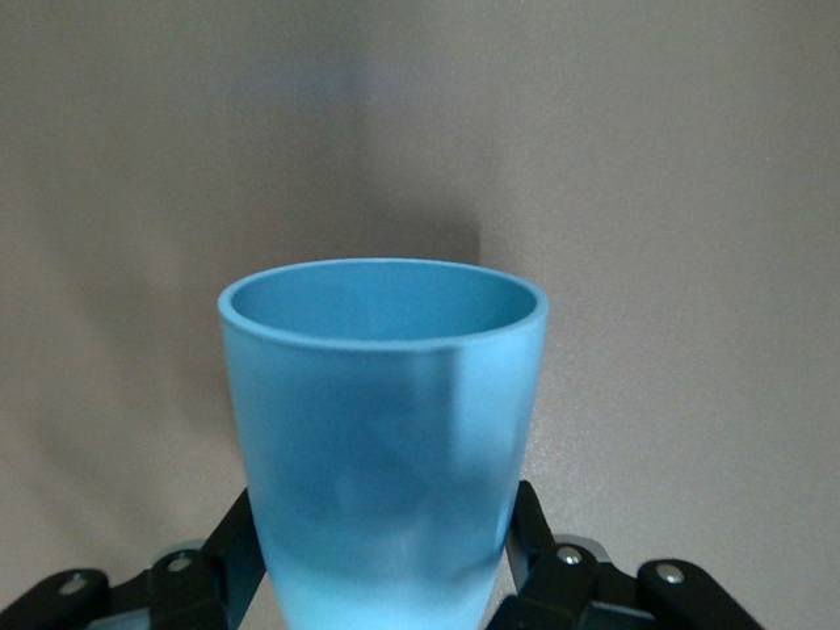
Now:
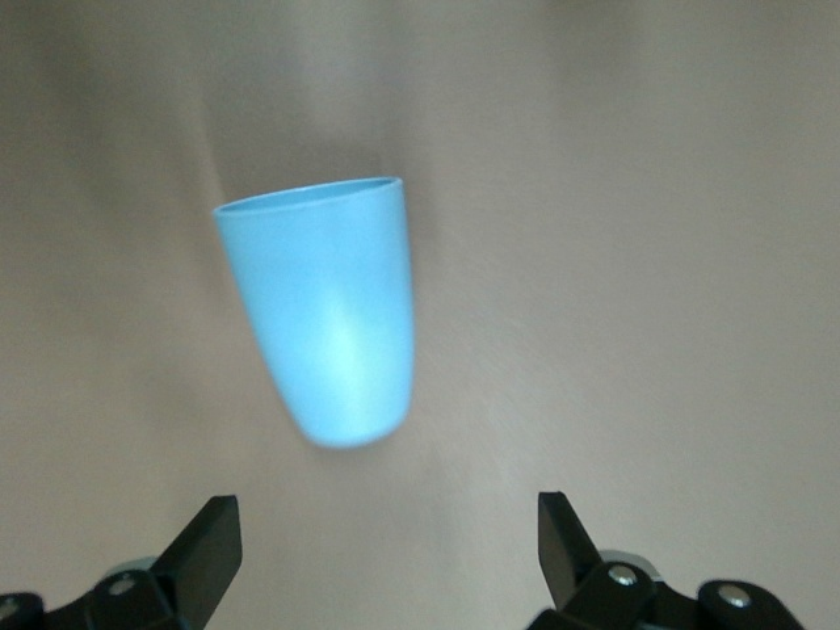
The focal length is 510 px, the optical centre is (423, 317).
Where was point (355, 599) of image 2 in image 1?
out of view
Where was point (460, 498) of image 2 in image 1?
out of view
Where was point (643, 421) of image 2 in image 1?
out of view
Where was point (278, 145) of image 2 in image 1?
[449, 195]
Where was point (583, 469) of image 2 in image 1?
out of view
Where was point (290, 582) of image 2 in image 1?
out of view
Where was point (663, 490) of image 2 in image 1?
out of view
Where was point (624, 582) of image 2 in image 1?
on the gripper
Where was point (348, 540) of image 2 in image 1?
out of view
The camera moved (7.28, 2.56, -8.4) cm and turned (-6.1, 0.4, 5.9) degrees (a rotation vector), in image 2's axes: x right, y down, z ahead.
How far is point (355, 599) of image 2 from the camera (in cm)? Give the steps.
Same point in image 1: out of view, so can't triangulate
Depth: about 30.3 cm
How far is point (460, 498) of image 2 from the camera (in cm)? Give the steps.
Same point in image 1: out of view, so can't triangulate
Depth: about 29.0 cm
